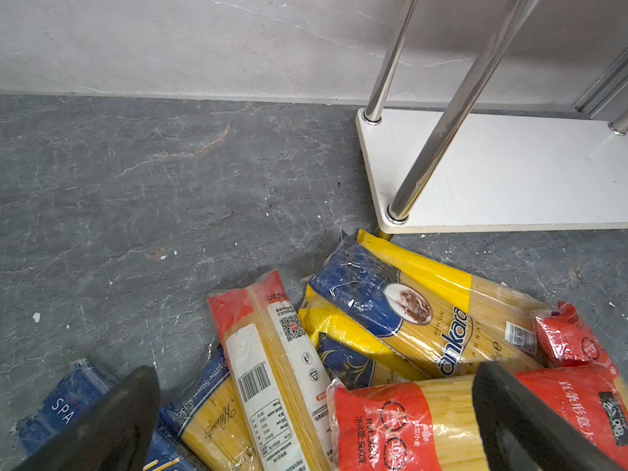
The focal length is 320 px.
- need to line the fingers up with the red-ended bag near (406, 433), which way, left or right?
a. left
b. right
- b
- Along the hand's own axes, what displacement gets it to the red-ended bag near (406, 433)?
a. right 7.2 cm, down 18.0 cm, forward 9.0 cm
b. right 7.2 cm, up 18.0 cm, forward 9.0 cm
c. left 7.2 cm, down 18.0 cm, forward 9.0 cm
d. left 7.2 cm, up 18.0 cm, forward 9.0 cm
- a
